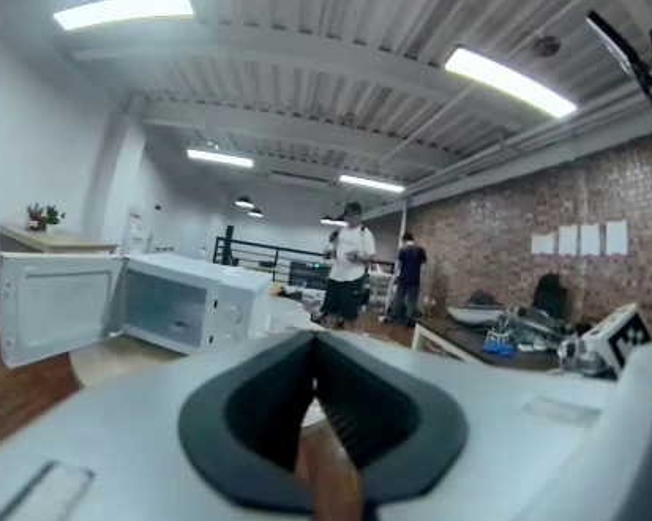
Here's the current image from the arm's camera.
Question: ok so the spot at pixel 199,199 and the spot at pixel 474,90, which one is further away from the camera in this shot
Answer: Looks like the spot at pixel 199,199.

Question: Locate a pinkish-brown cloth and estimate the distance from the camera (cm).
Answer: No pinkish-brown cloth in view, so I can't say.

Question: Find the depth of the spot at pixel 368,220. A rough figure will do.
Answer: I'd say 585 centimetres.

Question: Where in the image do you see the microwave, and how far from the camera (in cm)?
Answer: 190,305, 74 centimetres

